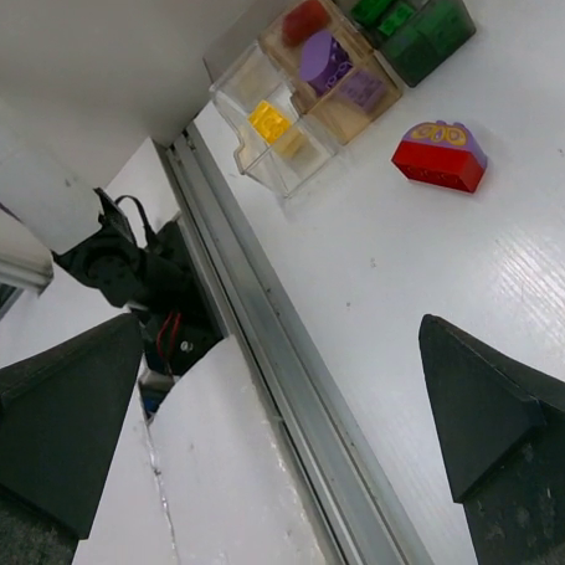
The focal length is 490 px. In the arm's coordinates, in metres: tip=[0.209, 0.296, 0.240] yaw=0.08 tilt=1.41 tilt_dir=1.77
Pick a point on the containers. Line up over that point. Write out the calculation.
Containers: at (337, 62)
Where the gripper would land: (504, 428)
Offset right in the picture ~ -0.084 m
Offset up in the picture ~ 0.358 m
Picture right, in the arm's axes = (cos(yaw), sin(yaw)) = (cos(0.08), sin(0.08)) = (0.997, 0.080)
Picture up, in the arm's axes = (-sin(yaw), cos(yaw)) = (-0.080, 0.997)
Move = offset right * picture right + offset up * picture up = -0.084 * (0.997, 0.080) + 0.358 * (-0.080, 0.997) = (-0.112, 0.350) m
Goal = tip + move = (0.209, 0.296) + (-0.112, 0.350) = (0.097, 0.646) m
Distance to move = sqrt((-0.112)**2 + 0.350**2) = 0.367 m
Lined up before the move (within 0.02 m)? 0.367 >= 0.02, so no
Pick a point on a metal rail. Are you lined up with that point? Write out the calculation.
Metal rail: at (262, 329)
Where the gripper would land: (504, 428)
Offset right in the picture ~ -0.208 m
Offset up in the picture ~ 0.114 m
Picture right, in the arm's axes = (cos(yaw), sin(yaw)) = (cos(0.08), sin(0.08)) = (0.997, 0.080)
Picture up, in the arm's axes = (-sin(yaw), cos(yaw)) = (-0.080, 0.997)
Move = offset right * picture right + offset up * picture up = -0.208 * (0.997, 0.080) + 0.114 * (-0.080, 0.997) = (-0.216, 0.097) m
Goal = tip + move = (0.209, 0.296) + (-0.216, 0.097) = (-0.007, 0.393) m
Distance to move = sqrt((-0.216)**2 + 0.097**2) = 0.237 m
Lined up (within 0.02 m)? 0.237 >= 0.02, so no
